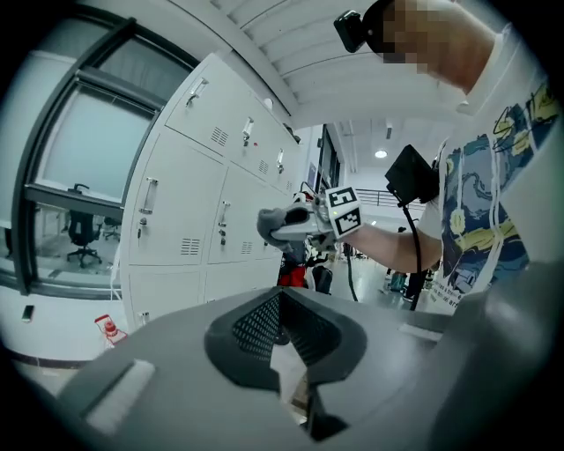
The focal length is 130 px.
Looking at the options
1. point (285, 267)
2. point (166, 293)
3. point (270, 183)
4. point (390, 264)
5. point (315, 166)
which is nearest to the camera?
point (390, 264)

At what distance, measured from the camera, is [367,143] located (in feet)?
14.526

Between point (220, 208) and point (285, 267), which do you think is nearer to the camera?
point (220, 208)

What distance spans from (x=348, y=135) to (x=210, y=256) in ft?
19.567

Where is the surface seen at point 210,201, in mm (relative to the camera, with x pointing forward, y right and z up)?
(483, -285, 88)

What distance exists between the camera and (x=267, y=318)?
0.083 meters

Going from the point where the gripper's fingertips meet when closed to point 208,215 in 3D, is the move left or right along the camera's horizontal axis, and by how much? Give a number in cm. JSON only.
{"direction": "left", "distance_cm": 30.0}

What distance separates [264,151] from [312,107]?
1534mm

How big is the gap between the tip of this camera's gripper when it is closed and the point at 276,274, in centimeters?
91.4

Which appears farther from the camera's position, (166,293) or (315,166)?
(315,166)

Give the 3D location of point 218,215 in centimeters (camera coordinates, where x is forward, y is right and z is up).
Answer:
(52.3, -26.5, 3.4)

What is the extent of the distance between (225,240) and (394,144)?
21.523ft

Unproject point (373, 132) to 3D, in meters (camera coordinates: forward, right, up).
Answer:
(3.817, 3.376, 3.404)

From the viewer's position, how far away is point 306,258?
54.79 inches

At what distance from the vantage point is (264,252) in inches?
31.95

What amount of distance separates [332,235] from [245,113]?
696 millimetres

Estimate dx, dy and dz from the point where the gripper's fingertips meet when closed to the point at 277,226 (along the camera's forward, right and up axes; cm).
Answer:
(15.5, -1.9, 4.7)

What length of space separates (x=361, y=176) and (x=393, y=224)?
287.6 cm

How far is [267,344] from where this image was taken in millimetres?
78

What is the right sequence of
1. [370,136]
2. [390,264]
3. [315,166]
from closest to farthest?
1. [390,264]
2. [315,166]
3. [370,136]

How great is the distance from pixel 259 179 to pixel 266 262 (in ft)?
1.681

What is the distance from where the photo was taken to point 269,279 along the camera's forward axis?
2.927 feet

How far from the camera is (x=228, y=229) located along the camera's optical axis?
0.573 metres

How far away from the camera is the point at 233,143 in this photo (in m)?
0.523

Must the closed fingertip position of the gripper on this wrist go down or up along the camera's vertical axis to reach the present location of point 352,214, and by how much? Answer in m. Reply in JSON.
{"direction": "up", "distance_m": 0.070}

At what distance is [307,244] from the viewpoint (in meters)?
1.546

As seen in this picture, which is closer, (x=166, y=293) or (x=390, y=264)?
(x=390, y=264)
